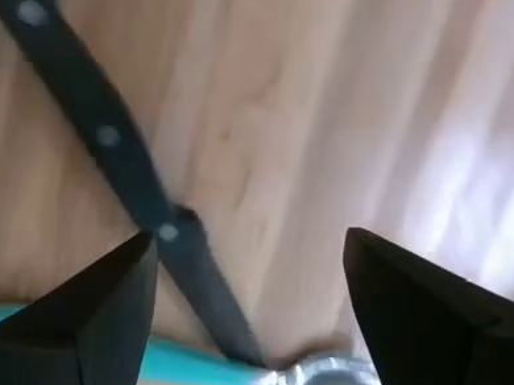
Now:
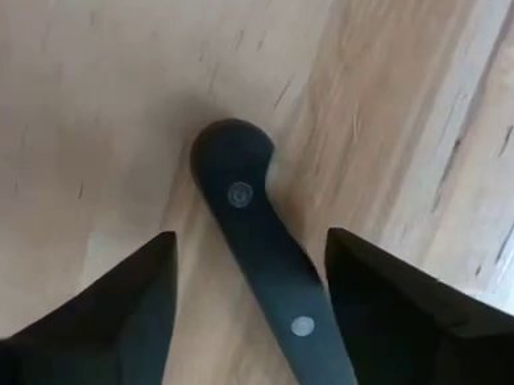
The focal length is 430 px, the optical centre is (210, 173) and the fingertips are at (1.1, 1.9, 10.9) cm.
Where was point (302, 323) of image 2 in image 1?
[107, 132]
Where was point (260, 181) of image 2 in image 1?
[50, 2]
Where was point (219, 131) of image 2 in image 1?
out of view
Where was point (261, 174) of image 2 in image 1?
out of view
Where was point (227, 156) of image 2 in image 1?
out of view
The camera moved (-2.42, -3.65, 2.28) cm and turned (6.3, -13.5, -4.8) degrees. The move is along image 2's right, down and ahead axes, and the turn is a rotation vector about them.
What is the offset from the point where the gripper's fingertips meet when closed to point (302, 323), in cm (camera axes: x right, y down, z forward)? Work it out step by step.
Match in image 1: (107, 132)
Lens distortion: small
Corrected for the turn = (107, 132) rotated by (-6.3, 13.5, 4.8) degrees = (212, 176)
Shift in y = 176 - 323 = -147 px
Pixels from centre = 176 - 173 = 3 px
Depth = (focal length * move down - pixels from centre * move ahead) / shift = (430 * (-3.65) - 3 * 2.28) / (-147) = (-1569.5 - 6.84) / (-147) = -1576.34 / (-147) = 10.7 cm
Right of the camera = (x - centre x) * depth / focal length = (302 - 210) * 10.7 / 430 = 2.3 cm
Down from the camera = (y - centre y) * depth / focal length = (323 - 173) * 10.7 / 430 = 3.7 cm
From the fingertips = (right, down, depth) - fingertips = (2.3, 3.7, 10.7) - (1.1, 1.9, 10.9) = (1.2, 1.8, -0.2) cm
Would closing now pinch that exact spot? maybe
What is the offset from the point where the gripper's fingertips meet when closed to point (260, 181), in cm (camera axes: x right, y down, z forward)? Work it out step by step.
Match in image 1: (50, 2)
Lens distortion: small
Corrected for the turn = (50, 2) rotated by (-6.3, 13.5, 4.8) degrees = (173, 54)
Shift in y = 54 - 181 = -127 px
Pixels from centre = 54 - 173 = -119 px
Depth = (focal length * move down - pixels from centre * move ahead) / shift = (430 * (-3.65) - (-119) * 2.28) / (-127) = (-1569.5 - (-271.32)) / (-127) = -1298.18 / (-127) = 10.2 cm
Right of the camera = (x - centre x) * depth / focal length = (260 - 210) * 10.2 / 430 = 1.2 cm
Down from the camera = (y - centre y) * depth / focal length = (181 - 173) * 10.2 / 430 = 0.2 cm
From the fingertips = (right, down, depth) - fingertips = (1.2, 0.2, 10.2) - (1.1, 1.9, 10.9) = (0.1, -1.7, -0.7) cm
Would closing now pinch that exact spot? maybe
